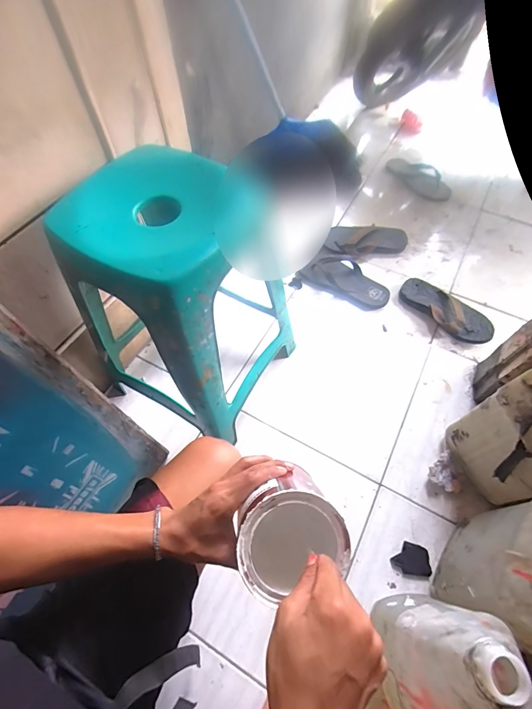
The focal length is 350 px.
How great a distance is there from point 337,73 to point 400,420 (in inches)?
60.70

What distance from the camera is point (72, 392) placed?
518 millimetres

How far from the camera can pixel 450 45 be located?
1.100 metres

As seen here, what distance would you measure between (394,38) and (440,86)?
44.2cm

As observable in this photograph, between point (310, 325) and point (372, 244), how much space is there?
33.7 centimetres

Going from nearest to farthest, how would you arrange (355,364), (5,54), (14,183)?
1. (5,54)
2. (14,183)
3. (355,364)

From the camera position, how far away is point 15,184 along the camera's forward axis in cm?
44.3

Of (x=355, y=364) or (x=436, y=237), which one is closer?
(x=355, y=364)

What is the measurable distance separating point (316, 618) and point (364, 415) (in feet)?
1.949

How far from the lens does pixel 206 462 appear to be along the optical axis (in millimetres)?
500

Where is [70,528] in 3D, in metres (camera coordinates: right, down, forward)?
(-0.208, 0.184, 0.367)

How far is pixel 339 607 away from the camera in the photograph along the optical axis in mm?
254

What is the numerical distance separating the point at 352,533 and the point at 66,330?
0.676 meters

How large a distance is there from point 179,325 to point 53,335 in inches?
12.75

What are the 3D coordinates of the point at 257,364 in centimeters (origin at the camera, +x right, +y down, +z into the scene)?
(-1.8, 2.2, 76.0)

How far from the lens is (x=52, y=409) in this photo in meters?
0.498

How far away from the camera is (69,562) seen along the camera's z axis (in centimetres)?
35.6

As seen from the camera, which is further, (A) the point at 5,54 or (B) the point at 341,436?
(B) the point at 341,436

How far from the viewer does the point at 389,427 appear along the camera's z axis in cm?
79.4

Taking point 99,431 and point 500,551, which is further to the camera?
point 99,431

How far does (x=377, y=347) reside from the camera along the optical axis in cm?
90.0

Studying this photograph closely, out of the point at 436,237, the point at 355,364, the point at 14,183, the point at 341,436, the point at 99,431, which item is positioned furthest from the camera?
the point at 436,237

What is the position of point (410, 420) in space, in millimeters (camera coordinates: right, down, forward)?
(331, 151, 795)
